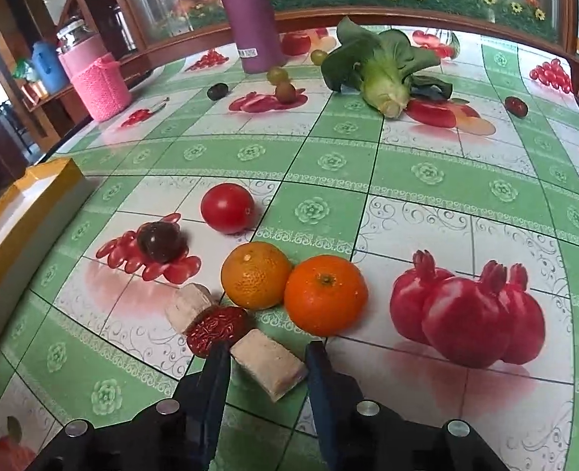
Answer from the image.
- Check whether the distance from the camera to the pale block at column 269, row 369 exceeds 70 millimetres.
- Yes.
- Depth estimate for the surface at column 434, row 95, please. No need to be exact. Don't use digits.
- Two hundred seventy-one millimetres.
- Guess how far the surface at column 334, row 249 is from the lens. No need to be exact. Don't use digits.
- One hundred sixty-three millimetres.
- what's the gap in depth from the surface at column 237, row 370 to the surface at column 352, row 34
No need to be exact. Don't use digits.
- One hundred sixteen millimetres.
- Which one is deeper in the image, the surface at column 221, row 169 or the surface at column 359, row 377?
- The surface at column 221, row 169.
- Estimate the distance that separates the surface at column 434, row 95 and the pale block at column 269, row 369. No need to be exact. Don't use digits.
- Three hundred three millimetres.
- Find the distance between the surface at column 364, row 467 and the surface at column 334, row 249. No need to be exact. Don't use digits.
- One hundred fourteen millimetres.
